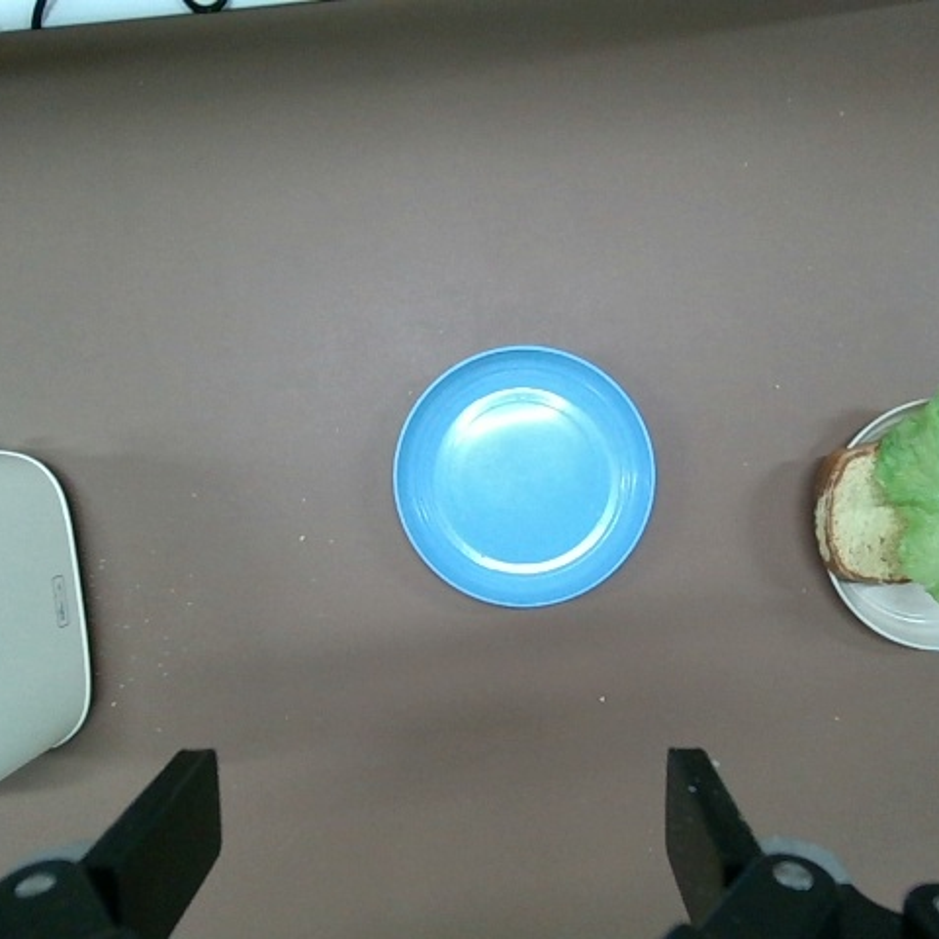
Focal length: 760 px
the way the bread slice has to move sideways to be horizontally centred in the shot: left.
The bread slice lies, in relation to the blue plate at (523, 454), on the right side of it in the image.
